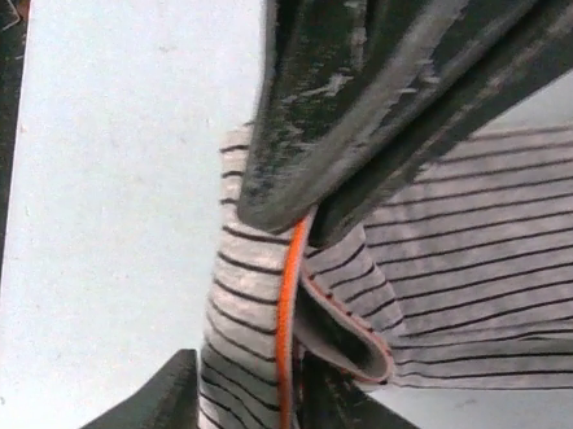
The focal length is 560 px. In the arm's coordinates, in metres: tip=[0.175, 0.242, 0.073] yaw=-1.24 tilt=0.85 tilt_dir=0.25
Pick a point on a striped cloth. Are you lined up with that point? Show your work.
Striped cloth: pixel (551, 270)
Where the gripper would land if lowered vertically: (250, 362)
Gap right in the image ≈ 0.124 m
Gap up in the image ≈ 0.025 m
Image right, in the arm's axes = (cos(yaw), sin(yaw)) = (cos(-1.24), sin(-1.24)) = (0.325, -0.946)
Image up, in the arm's axes = (-sin(yaw), cos(yaw)) = (0.946, 0.325)
Move = gap right · image right + gap up · image up = 0.124 · (0.325, -0.946) + 0.025 · (0.946, 0.325) = (0.064, -0.109) m
New position = tip + move = (0.175, 0.242) + (0.064, -0.109) = (0.239, 0.133) m
Distance to move = √(0.064² + (-0.109)²) = 0.126 m
Lined up (within 0.02 m)? 0.126 ≥ 0.02, so no
